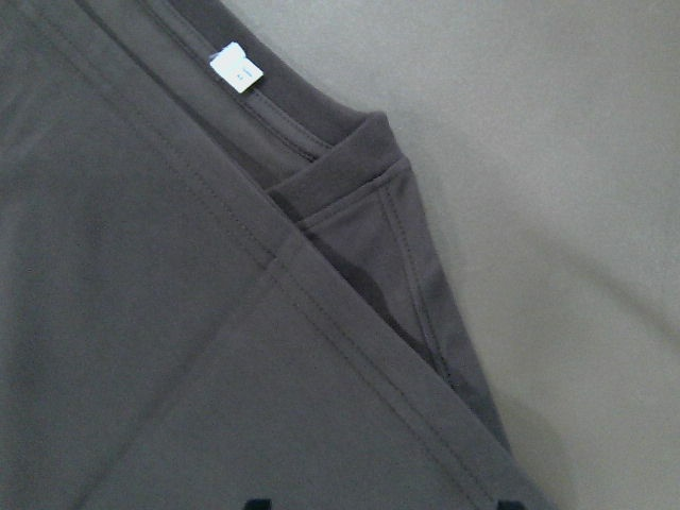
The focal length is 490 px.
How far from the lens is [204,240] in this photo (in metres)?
0.19

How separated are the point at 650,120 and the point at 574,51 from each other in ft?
0.11

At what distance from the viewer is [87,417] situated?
201mm

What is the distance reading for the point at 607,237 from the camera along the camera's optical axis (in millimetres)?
166

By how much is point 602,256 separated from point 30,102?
231 mm

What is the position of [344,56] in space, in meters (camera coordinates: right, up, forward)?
(0.001, 0.073, 0.182)

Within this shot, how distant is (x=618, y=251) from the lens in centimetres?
16.6

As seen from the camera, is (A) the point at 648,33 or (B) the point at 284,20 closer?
(A) the point at 648,33

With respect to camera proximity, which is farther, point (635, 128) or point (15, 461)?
point (15, 461)

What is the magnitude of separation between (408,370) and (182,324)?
0.09 m

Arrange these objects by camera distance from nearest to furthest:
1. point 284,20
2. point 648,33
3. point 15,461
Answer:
point 648,33 → point 284,20 → point 15,461

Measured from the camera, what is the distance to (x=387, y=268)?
0.18m

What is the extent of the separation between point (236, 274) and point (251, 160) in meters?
0.04

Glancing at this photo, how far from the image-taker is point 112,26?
0.20m

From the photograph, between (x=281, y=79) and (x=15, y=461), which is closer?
(x=281, y=79)

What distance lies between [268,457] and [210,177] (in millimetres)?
109

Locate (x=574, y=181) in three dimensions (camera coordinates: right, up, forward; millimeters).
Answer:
(80, 25, 168)

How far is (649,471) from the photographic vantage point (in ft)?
0.54

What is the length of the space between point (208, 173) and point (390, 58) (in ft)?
0.27

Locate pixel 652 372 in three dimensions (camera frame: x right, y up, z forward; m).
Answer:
(0.104, -0.040, 0.164)

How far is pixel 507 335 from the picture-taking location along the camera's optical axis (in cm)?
17.2

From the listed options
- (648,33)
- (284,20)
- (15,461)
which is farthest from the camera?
(15,461)

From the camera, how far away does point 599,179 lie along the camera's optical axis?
0.17 meters
